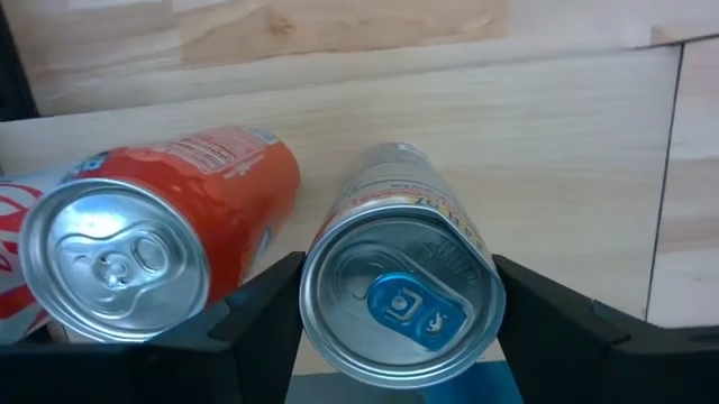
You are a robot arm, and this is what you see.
Query: The red can near <24, 315> doesn't move. Which direction in the frame, up or down, does the orange can near <146, 237> have to travel to reach it?
Result: Down.
Query: Which direction should the gripper move sideways to give the orange can near <146, 237> a wide berth?
Result: Right.
Query: If the gripper heads right from where it is now, is it moving toward the red can near <24, 315>?
Result: No.
Query: With the silver can near <402, 290> as the reference, is the orange can near <146, 237> to its left or right in the image?
Result: Left.
Query: i need to know: does the red can near <24, 315> go farther from the camera or closer to the camera when it's moved to the silver can near <402, 290>?
Result: Closer.
